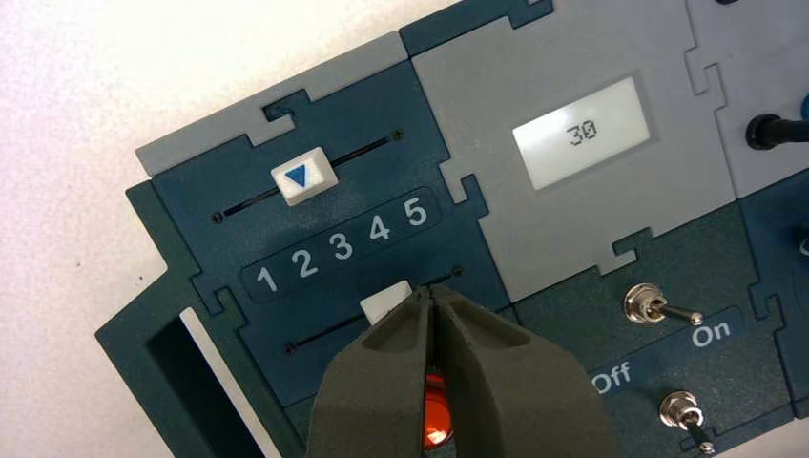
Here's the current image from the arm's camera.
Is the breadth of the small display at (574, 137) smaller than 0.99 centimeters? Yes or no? No
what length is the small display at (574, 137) 4.9 centimeters
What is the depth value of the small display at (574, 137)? 15.4 centimeters
